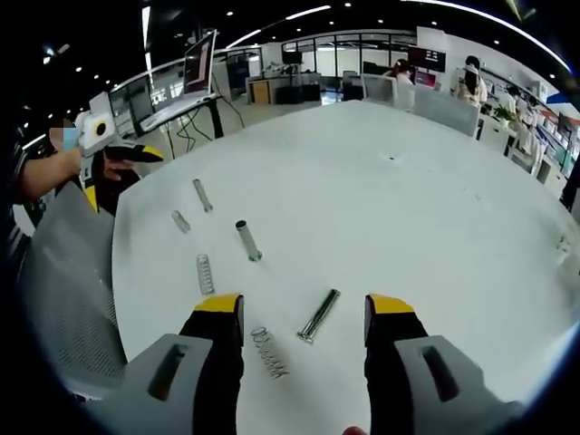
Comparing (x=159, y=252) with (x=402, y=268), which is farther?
(x=159, y=252)

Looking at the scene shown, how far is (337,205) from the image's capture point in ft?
0.906

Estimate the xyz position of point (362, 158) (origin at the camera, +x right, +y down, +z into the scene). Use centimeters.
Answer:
(14.0, -12.1, 38.2)

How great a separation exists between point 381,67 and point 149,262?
5.437 metres

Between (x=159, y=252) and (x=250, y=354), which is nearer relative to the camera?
(x=250, y=354)

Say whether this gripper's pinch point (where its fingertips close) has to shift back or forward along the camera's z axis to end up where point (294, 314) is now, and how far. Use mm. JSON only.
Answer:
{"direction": "forward", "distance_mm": 41}

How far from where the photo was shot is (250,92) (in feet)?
13.708

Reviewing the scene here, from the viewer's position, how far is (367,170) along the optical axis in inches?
13.49

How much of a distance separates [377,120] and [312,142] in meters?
0.336

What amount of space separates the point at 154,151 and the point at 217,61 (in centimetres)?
559.9

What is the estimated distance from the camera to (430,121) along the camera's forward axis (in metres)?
0.655

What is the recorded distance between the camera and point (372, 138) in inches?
18.50

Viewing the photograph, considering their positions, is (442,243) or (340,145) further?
(340,145)

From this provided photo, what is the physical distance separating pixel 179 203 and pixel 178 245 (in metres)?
0.112

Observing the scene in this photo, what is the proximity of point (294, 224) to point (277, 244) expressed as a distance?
1.51 inches

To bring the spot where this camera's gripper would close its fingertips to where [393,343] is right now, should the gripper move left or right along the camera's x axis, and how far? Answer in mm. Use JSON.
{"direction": "right", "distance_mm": 32}

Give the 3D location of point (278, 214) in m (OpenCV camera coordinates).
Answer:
(-0.026, -0.001, 0.272)

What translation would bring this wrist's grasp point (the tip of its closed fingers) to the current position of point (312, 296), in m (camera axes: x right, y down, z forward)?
(0.011, 0.020, 0.054)

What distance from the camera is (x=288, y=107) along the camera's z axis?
4025 mm

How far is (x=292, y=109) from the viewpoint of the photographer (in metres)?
3.894

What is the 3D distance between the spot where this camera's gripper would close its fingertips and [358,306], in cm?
7.4

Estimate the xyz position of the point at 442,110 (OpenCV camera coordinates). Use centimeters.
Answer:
(69.8, -50.2, 61.7)

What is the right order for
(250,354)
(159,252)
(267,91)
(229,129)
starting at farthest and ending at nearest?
(267,91) > (229,129) > (159,252) > (250,354)

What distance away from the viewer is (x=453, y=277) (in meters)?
0.165

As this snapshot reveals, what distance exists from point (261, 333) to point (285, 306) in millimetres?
36

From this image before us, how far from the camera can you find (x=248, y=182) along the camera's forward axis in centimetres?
34.2

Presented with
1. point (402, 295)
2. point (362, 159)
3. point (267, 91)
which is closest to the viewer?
point (402, 295)
